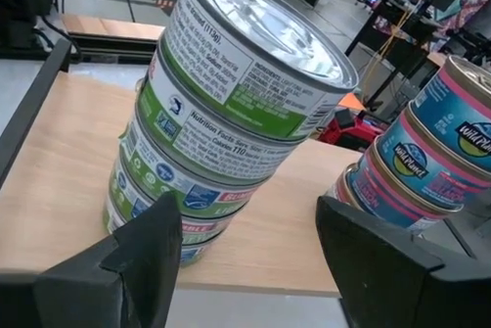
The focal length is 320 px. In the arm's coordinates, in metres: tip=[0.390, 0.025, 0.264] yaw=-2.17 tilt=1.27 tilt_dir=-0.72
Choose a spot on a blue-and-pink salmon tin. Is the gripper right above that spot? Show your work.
Blue-and-pink salmon tin: at (432, 170)
Where the gripper would land: below the image
Error right in the image ≈ 0.153 m
Error up in the image ≈ 0.094 m
Image right, in the arm's axes = (cos(yaw), sin(yaw)) = (cos(-2.17), sin(-2.17)) = (-0.564, -0.826)
Image up, in the arm's axes = (-sin(yaw), cos(yaw)) = (0.826, -0.564)
Move = error right × image right + error up × image up = 0.153 × (-0.564, -0.826) + 0.094 × (0.826, -0.564) = (-0.009, -0.179) m
New position = tip + move = (0.390, 0.025) + (-0.009, -0.179) = (0.381, -0.154) m
Distance to move = √((-0.009)² + (-0.179)²) = 0.179 m
Lined up (within 0.02 m)? 0.179 ≥ 0.02, so no
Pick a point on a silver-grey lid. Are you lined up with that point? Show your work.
Silver-grey lid: at (274, 27)
Where the gripper would land: below the image
Error right in the image ≈ -0.006 m
Error up in the image ≈ 0.057 m
Image right, in the arm's axes = (cos(yaw), sin(yaw)) = (cos(-2.17), sin(-2.17)) = (-0.564, -0.826)
Image up, in the arm's axes = (-sin(yaw), cos(yaw)) = (0.826, -0.564)
Move = error right × image right + error up × image up = -0.006 × (-0.564, -0.826) + 0.057 × (0.826, -0.564) = (0.050, -0.027) m
New position = tip + move = (0.390, 0.025) + (0.050, -0.027) = (0.440, -0.002) m
Distance to move = √(0.050² + (-0.027)²) = 0.057 m
Lined up (within 0.02 m)? 0.057 ≥ 0.02, so no
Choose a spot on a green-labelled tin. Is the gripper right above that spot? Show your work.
Green-labelled tin: at (211, 200)
Where the gripper would land: below the image
Error right in the image ≈ -0.005 m
Error up in the image ≈ 0.032 m
Image right, in the arm's axes = (cos(yaw), sin(yaw)) = (cos(-2.17), sin(-2.17)) = (-0.564, -0.826)
Image up, in the arm's axes = (-sin(yaw), cos(yaw)) = (0.826, -0.564)
Move = error right × image right + error up × image up = -0.005 × (-0.564, -0.826) + 0.032 × (0.826, -0.564) = (0.029, -0.014) m
New position = tip + move = (0.390, 0.025) + (0.029, -0.014) = (0.419, 0.011) m
Distance to move = √(0.029² + (-0.014)²) = 0.032 m
Lined up (within 0.02 m)? 0.032 ≥ 0.02, so no
